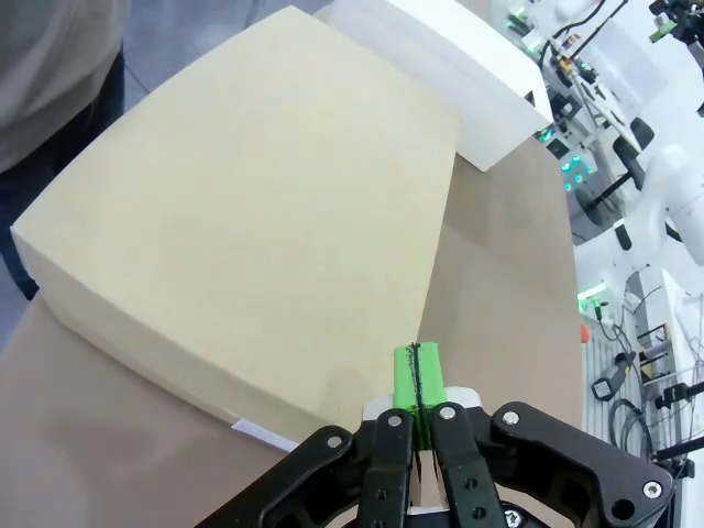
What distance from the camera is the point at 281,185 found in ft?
0.75

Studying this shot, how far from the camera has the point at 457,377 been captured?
38.3cm

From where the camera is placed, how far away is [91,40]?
0.32 m

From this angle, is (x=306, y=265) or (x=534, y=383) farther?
(x=534, y=383)

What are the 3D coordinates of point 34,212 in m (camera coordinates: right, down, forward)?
(-0.151, -0.027, 0.145)

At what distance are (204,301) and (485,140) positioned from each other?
49.5 centimetres

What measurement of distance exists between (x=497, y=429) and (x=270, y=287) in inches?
5.12

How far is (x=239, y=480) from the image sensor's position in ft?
0.81

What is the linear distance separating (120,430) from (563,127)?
2640mm

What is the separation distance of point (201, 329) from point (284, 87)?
0.633ft

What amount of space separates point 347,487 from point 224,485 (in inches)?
7.51

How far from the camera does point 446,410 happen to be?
0.11m

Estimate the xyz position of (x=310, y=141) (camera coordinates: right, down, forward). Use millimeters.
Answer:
(-29, -86, 257)

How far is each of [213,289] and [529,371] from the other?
0.40 m

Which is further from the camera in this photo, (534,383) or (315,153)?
(534,383)

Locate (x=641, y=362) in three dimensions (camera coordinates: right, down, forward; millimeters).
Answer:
(776, 249, 859)

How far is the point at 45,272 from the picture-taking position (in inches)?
6.05

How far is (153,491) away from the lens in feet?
0.71

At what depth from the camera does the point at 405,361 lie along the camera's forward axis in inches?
5.56

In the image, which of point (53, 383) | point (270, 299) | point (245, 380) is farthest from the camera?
point (53, 383)

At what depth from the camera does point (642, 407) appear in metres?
0.78

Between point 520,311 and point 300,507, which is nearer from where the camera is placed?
point 300,507

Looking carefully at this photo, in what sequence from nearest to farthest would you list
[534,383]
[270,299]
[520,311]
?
[270,299], [534,383], [520,311]
